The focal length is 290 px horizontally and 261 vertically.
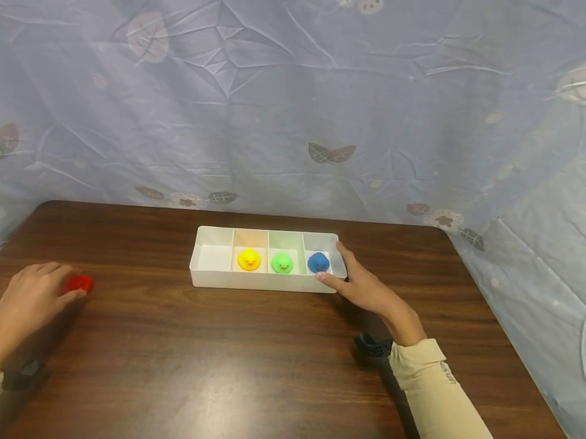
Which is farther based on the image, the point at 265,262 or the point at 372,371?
the point at 265,262

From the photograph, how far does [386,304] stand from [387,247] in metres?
0.278

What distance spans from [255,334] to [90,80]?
1.737 ft

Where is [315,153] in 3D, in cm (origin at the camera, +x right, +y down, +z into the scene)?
(4.3, -14.2, 57.6)

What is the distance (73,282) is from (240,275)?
0.299 metres

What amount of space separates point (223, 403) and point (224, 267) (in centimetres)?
22.9

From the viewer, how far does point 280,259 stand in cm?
60.4

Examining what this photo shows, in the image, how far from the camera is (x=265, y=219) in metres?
0.781

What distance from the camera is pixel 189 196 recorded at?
651 millimetres

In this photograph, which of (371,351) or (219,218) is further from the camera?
(219,218)

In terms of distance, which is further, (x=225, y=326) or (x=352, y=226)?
(x=352, y=226)

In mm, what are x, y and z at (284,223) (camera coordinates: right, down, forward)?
(-22, 11, 761)

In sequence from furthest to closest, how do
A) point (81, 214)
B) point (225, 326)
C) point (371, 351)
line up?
point (81, 214) > point (225, 326) > point (371, 351)

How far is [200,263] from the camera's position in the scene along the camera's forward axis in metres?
0.519

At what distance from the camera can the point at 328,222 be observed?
79.2cm

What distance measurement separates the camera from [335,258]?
64.6 centimetres

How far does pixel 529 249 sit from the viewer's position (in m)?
0.578

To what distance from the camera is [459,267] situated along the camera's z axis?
0.724m

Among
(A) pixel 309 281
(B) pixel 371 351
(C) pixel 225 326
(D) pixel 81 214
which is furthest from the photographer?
(D) pixel 81 214

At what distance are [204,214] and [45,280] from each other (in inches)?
14.88

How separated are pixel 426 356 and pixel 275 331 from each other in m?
0.232

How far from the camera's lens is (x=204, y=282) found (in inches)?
21.16

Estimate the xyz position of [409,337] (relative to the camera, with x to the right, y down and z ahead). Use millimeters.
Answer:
(162, 184, 437)
